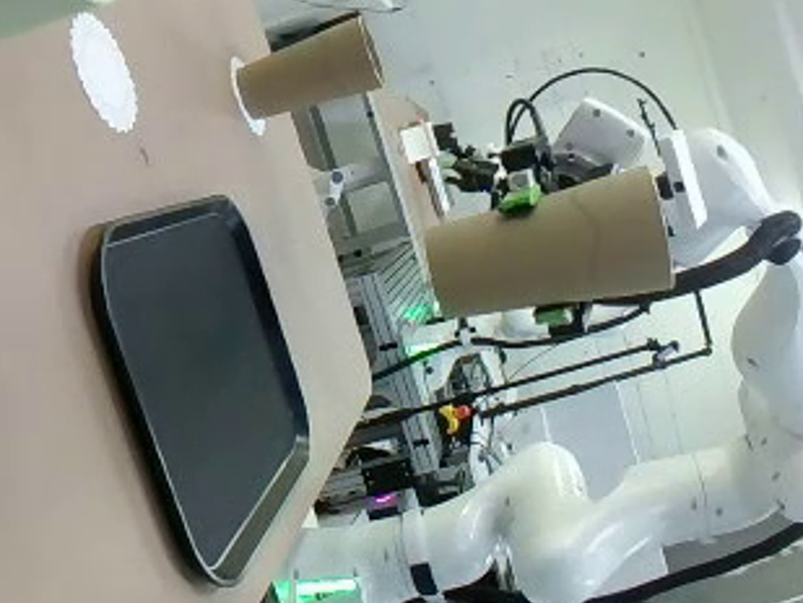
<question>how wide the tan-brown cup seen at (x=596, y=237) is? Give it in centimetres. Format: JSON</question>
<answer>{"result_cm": 6.8}</answer>
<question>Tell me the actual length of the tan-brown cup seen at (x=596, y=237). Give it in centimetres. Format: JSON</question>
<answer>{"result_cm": 16.2}</answer>
